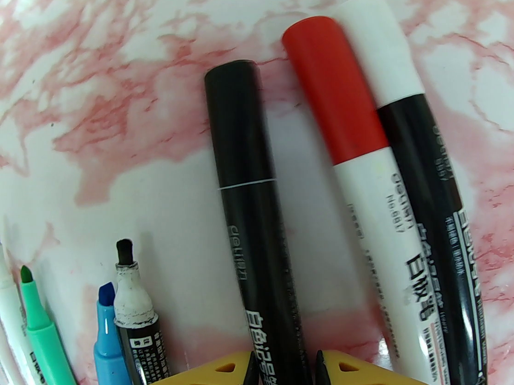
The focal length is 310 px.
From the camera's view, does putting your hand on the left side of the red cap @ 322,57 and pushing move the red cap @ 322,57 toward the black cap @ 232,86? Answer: no
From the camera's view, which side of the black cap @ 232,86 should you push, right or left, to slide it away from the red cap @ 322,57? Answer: right
